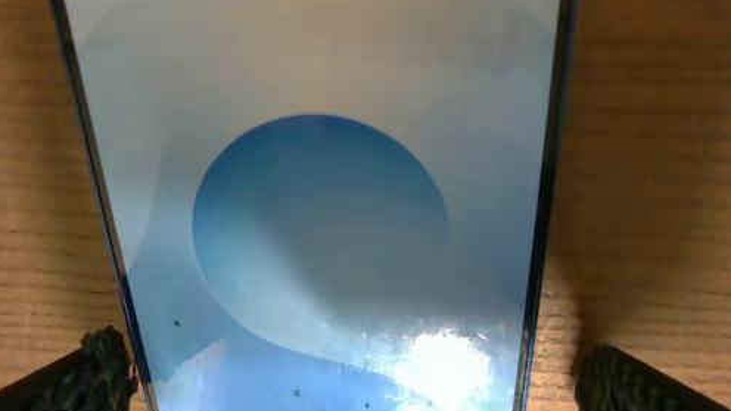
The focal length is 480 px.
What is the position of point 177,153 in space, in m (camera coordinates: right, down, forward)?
(-0.030, -0.008, 0.076)

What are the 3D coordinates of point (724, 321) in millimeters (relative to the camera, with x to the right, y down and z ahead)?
(70, 23, 95)

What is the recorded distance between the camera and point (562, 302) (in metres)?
0.094

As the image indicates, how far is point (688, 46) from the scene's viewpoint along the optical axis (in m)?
0.077

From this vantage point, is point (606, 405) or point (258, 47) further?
point (606, 405)

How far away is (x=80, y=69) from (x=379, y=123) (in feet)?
0.152

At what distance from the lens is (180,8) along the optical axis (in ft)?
0.221

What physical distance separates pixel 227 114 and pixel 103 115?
20mm

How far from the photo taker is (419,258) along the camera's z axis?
8.1 cm

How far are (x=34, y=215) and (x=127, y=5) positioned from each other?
1.89 inches

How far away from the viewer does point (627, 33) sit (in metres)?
0.076

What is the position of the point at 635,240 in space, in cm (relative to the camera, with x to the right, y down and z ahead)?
(5.0, 0.7, 8.9)

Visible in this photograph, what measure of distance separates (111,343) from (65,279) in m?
0.016

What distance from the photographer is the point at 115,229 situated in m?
0.081

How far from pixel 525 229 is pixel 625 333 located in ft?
0.124

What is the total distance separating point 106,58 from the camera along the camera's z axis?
0.070 m

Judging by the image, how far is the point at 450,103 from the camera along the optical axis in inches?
2.83

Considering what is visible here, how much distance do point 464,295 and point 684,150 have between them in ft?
0.148

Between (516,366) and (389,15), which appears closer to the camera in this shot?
(389,15)

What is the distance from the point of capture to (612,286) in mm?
93
